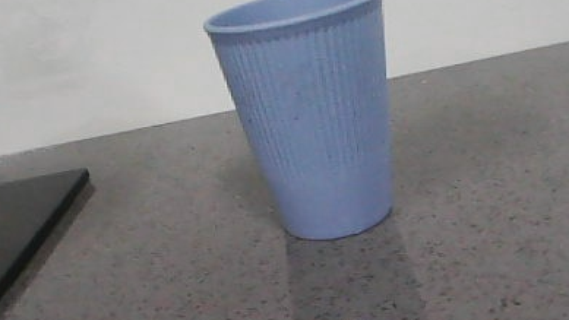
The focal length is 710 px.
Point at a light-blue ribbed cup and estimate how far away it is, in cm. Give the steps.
Pixel: (309, 110)
Opposite edges: (243, 129), (388, 100)
Apparent span = √((388 - 243)² + (129 - 100)²) = 148 px
Real span ≈ 6.6 cm
Depth = focal length × real span / apparent span = 710 × 6.6 / 148 = 31.7 cm
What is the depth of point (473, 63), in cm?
55.3
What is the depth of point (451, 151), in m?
0.412
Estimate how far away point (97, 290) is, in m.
0.346
